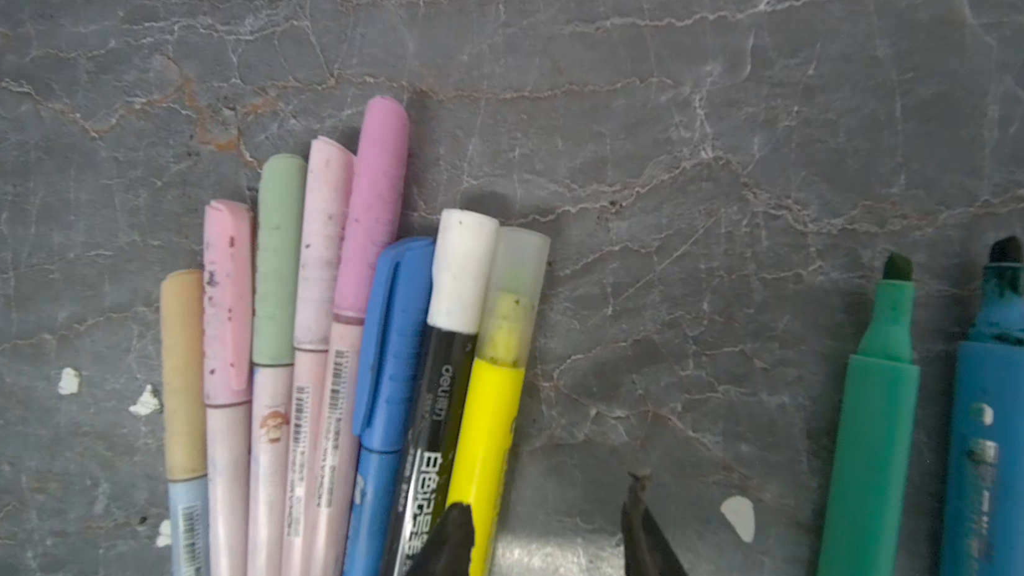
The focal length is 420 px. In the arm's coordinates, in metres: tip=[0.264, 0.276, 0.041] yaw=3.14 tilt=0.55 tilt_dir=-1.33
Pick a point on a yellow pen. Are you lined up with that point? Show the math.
Yellow pen: pixel (488, 420)
Going straight down, the gripper lands at: (552, 476)
Gap right in the image ≈ -0.016 m
Gap up in the image ≈ 0.018 m
Image right, in the arm's axes = (cos(yaw), sin(yaw)) = (cos(3.14), sin(3.14)) = (-1.000, 0.002)
Image up, in the arm's axes = (-sin(yaw), cos(yaw)) = (-0.002, -1.000)
Move = gap right × image right + gap up × image up = -0.016 × (-1.000, 0.002) + 0.018 × (-0.002, -1.000) = (0.016, -0.018) m
Target = tip + move = (0.264, 0.276) + (0.016, -0.018) = (0.280, 0.258) m
Distance to move = √(0.016² + (-0.018)²) = 0.024 m
Lined up (within 0.02 m)? 0.024 ≥ 0.02, so no
